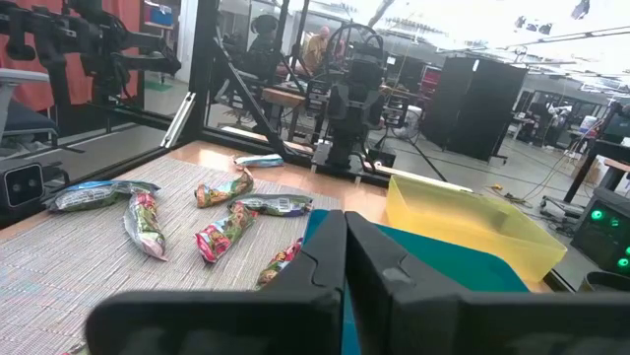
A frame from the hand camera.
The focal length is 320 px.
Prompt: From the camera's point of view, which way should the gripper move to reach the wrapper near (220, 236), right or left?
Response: Left.

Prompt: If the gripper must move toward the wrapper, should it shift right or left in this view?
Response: Left.

